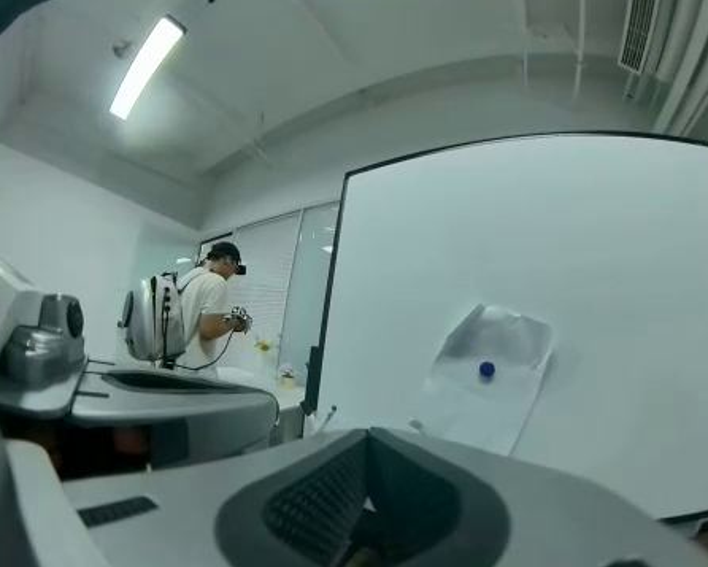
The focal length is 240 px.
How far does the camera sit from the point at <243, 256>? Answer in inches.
100.5 in
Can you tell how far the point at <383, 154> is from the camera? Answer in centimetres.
192.6 cm
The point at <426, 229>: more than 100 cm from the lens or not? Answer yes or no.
no
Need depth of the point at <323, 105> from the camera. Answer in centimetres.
221.8 cm
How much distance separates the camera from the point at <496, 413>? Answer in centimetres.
36.1 cm
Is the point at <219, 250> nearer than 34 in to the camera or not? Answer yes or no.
no
